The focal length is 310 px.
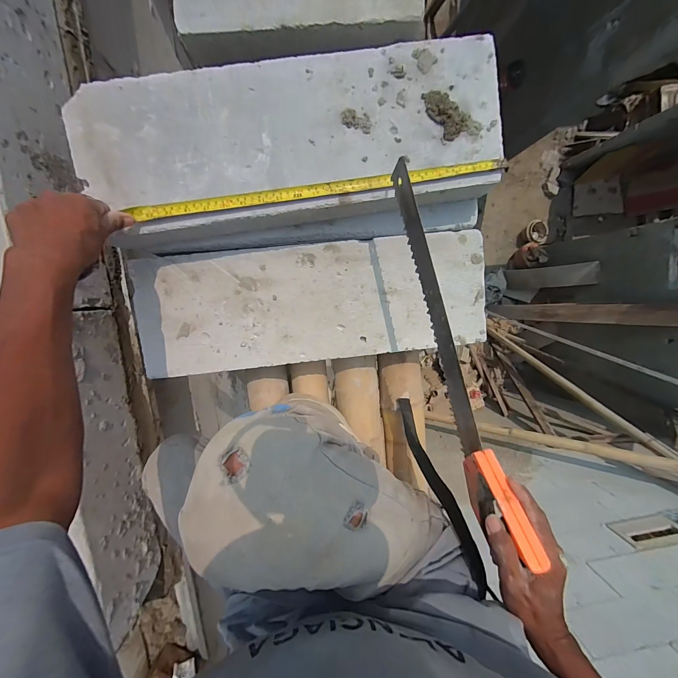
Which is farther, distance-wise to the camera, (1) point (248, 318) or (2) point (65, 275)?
(1) point (248, 318)

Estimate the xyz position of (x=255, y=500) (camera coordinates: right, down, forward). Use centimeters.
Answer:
(-5.2, 10.1, 19.4)

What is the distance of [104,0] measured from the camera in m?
0.827

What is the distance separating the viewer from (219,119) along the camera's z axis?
0.430 metres

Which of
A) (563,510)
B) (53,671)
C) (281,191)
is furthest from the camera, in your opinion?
(563,510)

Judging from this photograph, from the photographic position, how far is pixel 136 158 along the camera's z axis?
43.1 centimetres

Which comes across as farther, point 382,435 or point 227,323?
point 382,435

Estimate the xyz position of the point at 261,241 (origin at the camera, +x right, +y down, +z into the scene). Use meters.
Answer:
(-0.130, -0.164, 0.520)

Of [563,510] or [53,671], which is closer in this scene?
[53,671]

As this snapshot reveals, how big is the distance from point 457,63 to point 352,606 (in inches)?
27.16

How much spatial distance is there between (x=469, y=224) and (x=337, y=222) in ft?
0.742

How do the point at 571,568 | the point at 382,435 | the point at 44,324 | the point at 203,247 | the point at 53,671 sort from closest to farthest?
1. the point at 53,671
2. the point at 44,324
3. the point at 203,247
4. the point at 382,435
5. the point at 571,568

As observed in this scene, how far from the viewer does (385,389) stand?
0.656 metres

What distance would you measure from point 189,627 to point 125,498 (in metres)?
0.450

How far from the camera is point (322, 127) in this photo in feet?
1.427

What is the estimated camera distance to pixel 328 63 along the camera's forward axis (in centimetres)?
42.6

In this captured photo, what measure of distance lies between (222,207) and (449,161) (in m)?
0.330

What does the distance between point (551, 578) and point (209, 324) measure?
0.549m

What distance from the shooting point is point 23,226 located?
0.317 m

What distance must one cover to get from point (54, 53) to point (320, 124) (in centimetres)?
55.9

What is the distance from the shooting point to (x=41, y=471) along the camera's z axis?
0.224m

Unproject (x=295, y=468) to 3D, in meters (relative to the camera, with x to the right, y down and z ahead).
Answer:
(-0.029, 0.086, 0.206)

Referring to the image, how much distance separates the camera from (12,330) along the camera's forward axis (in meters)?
0.250
